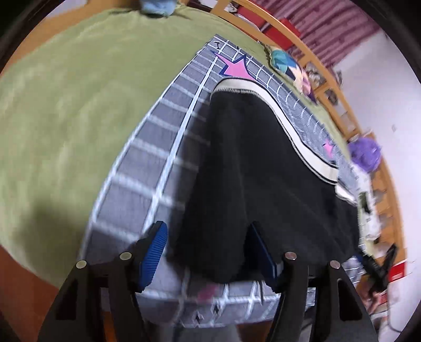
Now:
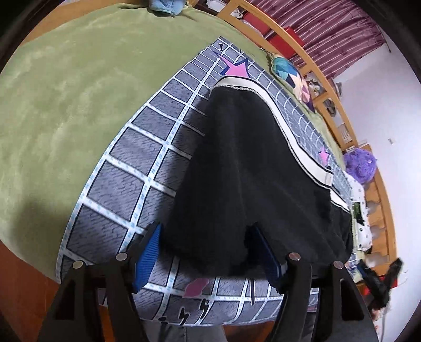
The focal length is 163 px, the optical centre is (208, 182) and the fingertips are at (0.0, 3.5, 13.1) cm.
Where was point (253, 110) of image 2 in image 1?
[255, 111]
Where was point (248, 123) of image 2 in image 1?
[250, 127]
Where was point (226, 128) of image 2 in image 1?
[227, 132]
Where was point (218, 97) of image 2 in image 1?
[218, 102]
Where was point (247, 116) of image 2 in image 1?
[249, 120]
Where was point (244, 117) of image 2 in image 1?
[247, 122]
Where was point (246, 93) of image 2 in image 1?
[246, 96]
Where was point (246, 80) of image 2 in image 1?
[245, 81]
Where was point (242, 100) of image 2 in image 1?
[243, 102]
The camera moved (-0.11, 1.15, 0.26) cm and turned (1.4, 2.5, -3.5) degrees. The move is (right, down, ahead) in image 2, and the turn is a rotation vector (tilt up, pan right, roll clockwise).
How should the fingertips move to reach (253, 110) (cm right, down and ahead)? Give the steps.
Same point in image 1: (255, 111)
Lens distortion: too large to triangulate
Estimated depth ≈ 17.7 cm
Right of the camera ≈ 5.5 cm
Down from the camera ≈ -8.8 cm
From the fingertips = (right, down, depth) − fingertips = (5.5, -8.8, 17.7) − (0.0, 3.5, 13.1) = (5.5, -12.3, 4.6) cm
Between the fingers? no
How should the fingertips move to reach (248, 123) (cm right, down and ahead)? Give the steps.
Same point in image 1: (250, 127)
Lens distortion: too large to triangulate
Estimated depth ≈ 17.4 cm
Right of the camera ≈ 4.7 cm
Down from the camera ≈ -6.9 cm
From the fingertips = (right, down, depth) − fingertips = (4.7, -6.9, 17.4) − (0.0, 3.5, 13.1) = (4.7, -10.4, 4.3) cm
Between the fingers? no
